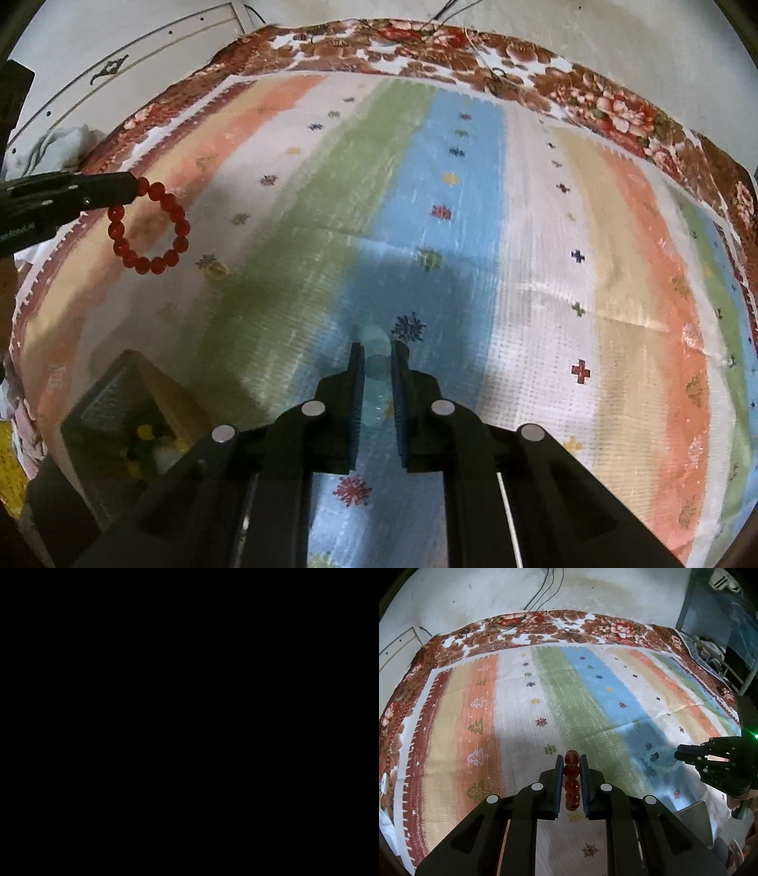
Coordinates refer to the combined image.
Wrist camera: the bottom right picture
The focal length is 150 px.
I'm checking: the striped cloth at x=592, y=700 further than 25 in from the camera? No
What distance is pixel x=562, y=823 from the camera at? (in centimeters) Pixel x=562, y=823 sits about 16.8 cm away.
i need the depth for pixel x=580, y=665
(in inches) Maybe 16.9 in.
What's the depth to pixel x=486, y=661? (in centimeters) That's 40.0 cm.
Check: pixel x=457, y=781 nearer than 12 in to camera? Yes
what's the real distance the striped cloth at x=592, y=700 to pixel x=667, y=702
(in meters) ~0.252 m
